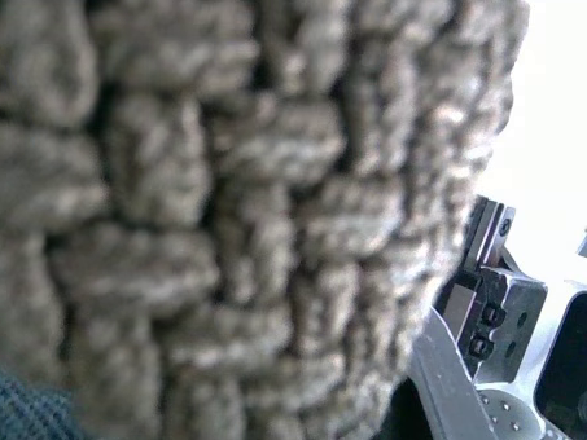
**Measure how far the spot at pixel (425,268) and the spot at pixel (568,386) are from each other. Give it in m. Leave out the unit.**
0.117

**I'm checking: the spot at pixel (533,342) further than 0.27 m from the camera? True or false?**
false

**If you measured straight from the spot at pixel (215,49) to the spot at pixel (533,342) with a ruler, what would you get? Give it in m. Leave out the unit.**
0.149

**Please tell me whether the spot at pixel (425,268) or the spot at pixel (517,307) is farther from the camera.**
spot at pixel (517,307)

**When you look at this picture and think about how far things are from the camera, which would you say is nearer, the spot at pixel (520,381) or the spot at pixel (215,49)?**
spot at pixel (215,49)

